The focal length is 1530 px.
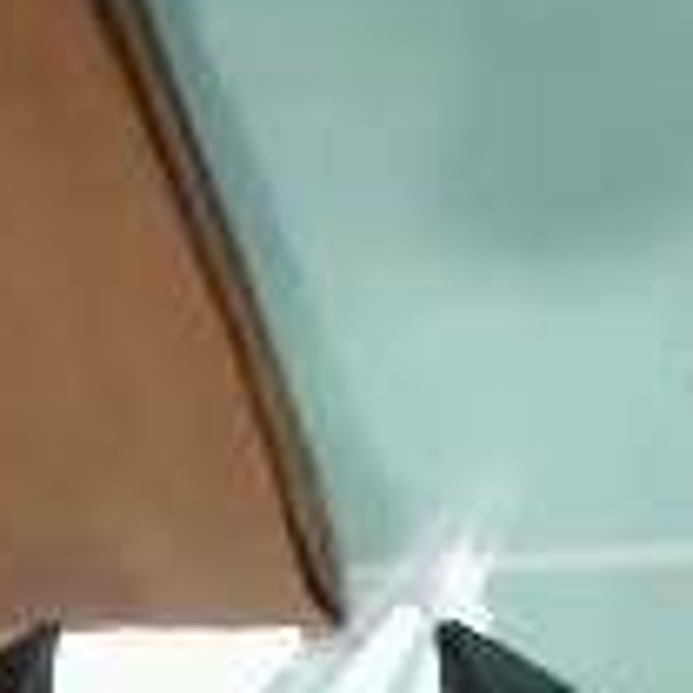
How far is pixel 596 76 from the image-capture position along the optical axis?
189mm

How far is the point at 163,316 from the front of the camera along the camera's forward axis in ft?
0.78

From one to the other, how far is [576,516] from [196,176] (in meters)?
0.07

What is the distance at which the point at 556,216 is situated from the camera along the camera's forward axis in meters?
0.20

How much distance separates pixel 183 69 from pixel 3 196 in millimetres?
44

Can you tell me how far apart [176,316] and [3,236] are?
33mm

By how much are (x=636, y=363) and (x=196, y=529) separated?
0.286 ft

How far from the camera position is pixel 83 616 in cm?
28.2

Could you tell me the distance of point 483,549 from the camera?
232 millimetres

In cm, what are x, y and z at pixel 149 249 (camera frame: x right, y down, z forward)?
(-3.0, -1.5, 23.3)

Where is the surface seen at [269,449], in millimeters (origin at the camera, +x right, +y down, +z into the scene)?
(-12, 16, 241)

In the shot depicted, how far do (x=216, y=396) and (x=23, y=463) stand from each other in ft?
0.16

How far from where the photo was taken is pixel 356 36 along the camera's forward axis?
0.20 metres

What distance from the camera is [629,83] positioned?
0.19 meters

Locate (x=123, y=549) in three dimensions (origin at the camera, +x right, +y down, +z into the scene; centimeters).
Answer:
(-4.0, 3.6, 26.9)

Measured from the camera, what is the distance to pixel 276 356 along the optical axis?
233 millimetres

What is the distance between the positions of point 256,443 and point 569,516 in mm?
51

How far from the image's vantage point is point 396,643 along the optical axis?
0.818ft
